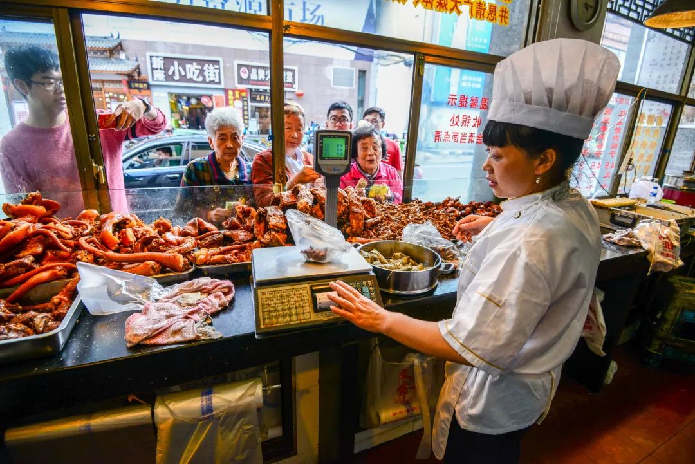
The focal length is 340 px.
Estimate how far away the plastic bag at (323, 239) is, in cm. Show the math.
Endpoints: (285, 212), (352, 247)
Real size ≈ 33.0 cm
Apparent size = √((352 - 285)² + (247 - 212)²) = 76 px
Depth = focal length · real size / apparent size = 340 · 33.0 / 76 = 147.6 cm
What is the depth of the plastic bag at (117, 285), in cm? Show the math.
Endpoints: (77, 269), (169, 289)
Real size ≈ 38.5 cm
Apparent size = √((169 - 77)² + (289 - 269)²) = 94 px
Depth = focal length · real size / apparent size = 340 · 38.5 / 94 = 139.3 cm
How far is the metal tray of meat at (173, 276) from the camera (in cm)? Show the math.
Endpoints: (151, 278), (195, 268)
Real size ≈ 20.7 cm
Apparent size = √((195 - 151)² + (278 - 268)²) = 45 px
Depth = focal length · real size / apparent size = 340 · 20.7 / 45 = 156.4 cm
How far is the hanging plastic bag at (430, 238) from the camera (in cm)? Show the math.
Endpoints: (403, 229), (459, 255)
Real size ≈ 36.8 cm
Apparent size = √((459 - 403)² + (255 - 229)²) = 62 px
Depth = focal length · real size / apparent size = 340 · 36.8 / 62 = 201.8 cm
